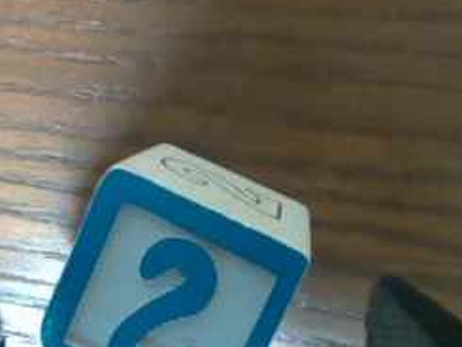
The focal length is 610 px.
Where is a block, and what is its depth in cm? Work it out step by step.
Pixel: (191, 251)
Endpoints: (80, 234), (274, 331)
Size in the image = sqrt((274 - 80)**2 + (331 - 234)**2) = 217 px
Actual size ~ 2.8 cm
Depth = focal length * actual size / size in the image = 610 * 2.8 / 217 = 7.9 cm
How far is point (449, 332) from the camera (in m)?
0.074
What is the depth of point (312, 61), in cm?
10.6
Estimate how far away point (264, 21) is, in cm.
10.7
